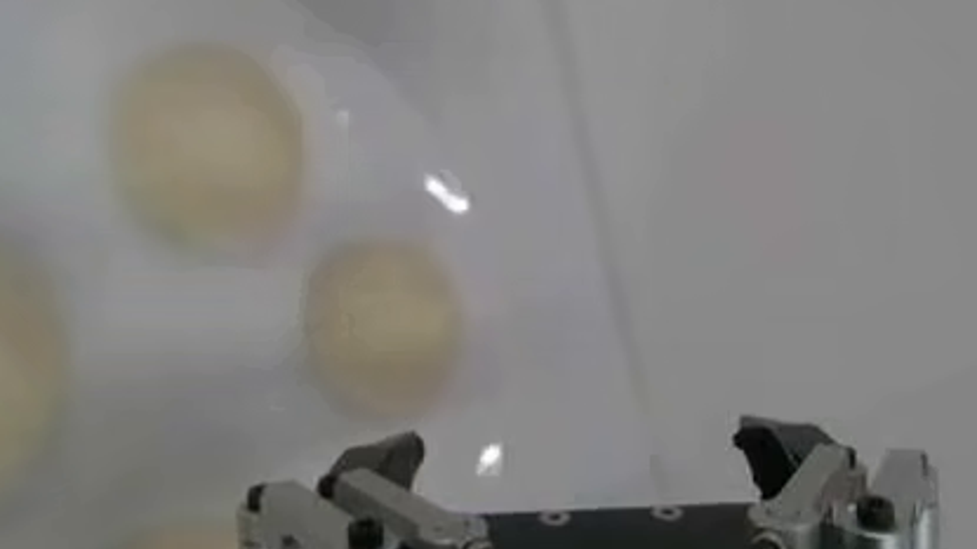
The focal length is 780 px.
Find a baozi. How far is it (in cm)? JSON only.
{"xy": [377, 319], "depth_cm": 40.0}
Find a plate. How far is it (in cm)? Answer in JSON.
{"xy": [22, 29], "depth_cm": 28.2}
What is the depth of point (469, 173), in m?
0.51
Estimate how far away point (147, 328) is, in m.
0.30
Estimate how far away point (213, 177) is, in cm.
33.9
